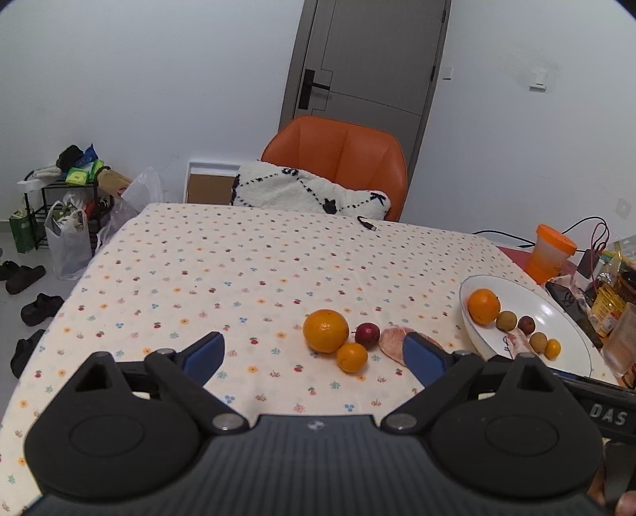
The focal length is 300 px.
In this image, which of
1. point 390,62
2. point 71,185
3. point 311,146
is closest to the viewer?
point 311,146

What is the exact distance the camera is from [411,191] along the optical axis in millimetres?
1813

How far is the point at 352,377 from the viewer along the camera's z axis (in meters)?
0.231

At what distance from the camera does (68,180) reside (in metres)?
1.155

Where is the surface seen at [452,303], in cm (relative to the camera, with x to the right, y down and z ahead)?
(17.8, 5.0, 35.4)

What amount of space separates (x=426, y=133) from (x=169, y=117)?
5.047 feet

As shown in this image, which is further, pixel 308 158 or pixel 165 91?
pixel 165 91

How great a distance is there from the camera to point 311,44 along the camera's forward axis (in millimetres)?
1283

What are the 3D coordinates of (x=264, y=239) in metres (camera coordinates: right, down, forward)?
(-0.072, -0.036, 0.411)

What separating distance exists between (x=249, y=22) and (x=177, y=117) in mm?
668

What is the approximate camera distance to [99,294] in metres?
0.243

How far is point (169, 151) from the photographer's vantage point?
1.460m

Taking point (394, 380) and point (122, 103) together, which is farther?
point (122, 103)

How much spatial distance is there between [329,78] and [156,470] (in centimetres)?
174.7

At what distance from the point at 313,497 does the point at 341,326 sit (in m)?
0.203

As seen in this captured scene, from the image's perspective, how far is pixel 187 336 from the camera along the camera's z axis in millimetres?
232

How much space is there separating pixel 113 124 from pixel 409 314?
1.831 metres

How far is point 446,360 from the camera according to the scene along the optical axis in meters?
0.098

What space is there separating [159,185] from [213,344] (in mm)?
1510

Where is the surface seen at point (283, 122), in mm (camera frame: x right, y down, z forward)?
(-182, -793, 1506)

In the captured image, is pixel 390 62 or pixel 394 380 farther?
pixel 390 62

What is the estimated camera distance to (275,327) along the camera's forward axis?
267mm

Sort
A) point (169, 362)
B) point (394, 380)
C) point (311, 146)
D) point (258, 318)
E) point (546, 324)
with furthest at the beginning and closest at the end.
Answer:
1. point (311, 146)
2. point (546, 324)
3. point (258, 318)
4. point (394, 380)
5. point (169, 362)
